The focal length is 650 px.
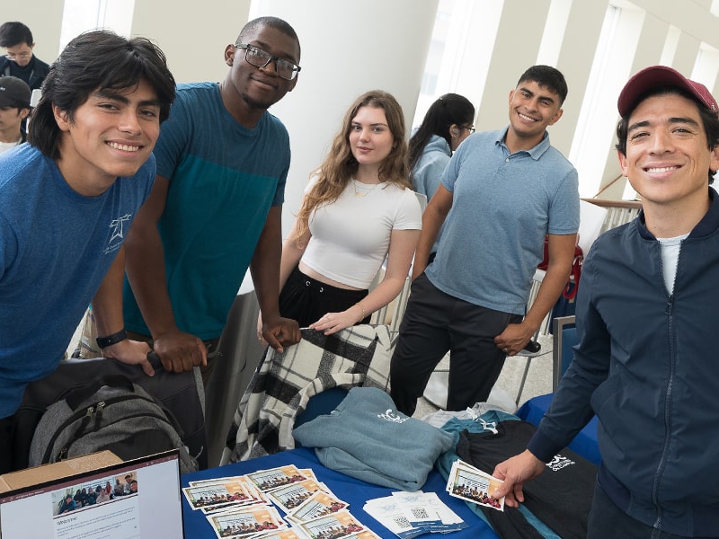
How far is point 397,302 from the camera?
16.1 ft

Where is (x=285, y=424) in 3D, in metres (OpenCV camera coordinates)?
(-0.24, 0.50, 2.07)

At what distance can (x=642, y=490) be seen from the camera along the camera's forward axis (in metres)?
1.32

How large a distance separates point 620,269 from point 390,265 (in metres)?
1.20

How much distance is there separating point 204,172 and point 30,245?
0.69 m

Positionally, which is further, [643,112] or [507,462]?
[507,462]

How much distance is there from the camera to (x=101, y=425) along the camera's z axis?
151 centimetres

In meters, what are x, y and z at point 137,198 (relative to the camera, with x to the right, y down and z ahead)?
(-0.58, -0.19, 1.68)

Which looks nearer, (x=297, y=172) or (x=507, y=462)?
(x=507, y=462)

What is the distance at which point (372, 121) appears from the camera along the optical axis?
2546 mm

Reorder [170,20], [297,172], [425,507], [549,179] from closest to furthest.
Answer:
[425,507] < [549,179] < [297,172] < [170,20]

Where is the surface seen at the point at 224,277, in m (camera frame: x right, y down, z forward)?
(-0.45, 0.03, 2.13)

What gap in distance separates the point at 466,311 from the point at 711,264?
4.61 feet

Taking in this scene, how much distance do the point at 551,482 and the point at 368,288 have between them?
104cm

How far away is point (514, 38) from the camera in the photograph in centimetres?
799

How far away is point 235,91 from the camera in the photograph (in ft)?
6.47

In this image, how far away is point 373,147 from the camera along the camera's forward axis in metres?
2.55

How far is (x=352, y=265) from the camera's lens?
255 centimetres

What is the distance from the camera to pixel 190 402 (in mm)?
1892

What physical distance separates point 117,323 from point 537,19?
25.4ft

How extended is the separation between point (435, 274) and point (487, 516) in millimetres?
1230

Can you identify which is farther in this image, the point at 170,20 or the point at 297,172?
the point at 170,20

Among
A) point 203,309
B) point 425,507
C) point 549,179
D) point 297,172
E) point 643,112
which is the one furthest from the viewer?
point 297,172
